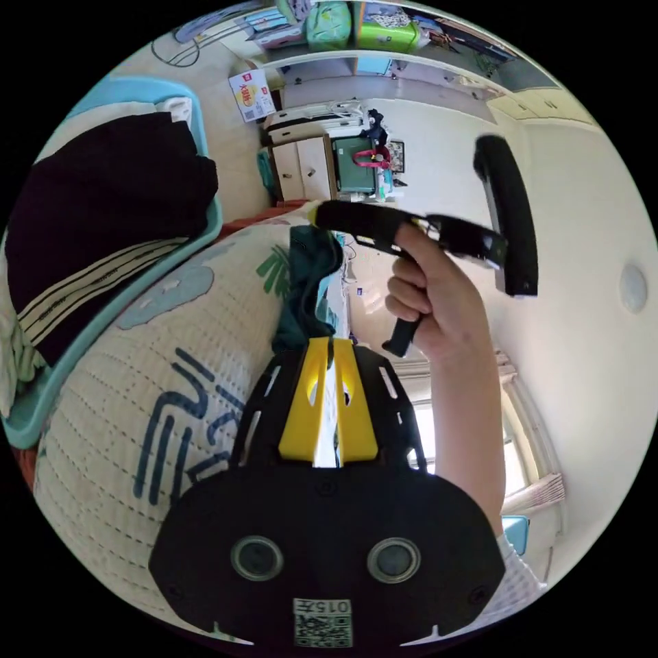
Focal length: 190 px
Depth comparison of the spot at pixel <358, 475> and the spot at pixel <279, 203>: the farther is the spot at pixel <279, 203>.
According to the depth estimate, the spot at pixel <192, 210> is 22.5 cm from the camera.
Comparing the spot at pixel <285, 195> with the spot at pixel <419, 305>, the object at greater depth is the spot at pixel <285, 195>.
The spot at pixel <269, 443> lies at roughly 6.2 cm from the camera.
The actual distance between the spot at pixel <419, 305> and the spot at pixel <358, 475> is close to 13.5 cm.
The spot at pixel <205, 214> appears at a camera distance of 28.2 cm.
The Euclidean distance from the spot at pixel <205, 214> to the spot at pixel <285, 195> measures 108.6 cm.
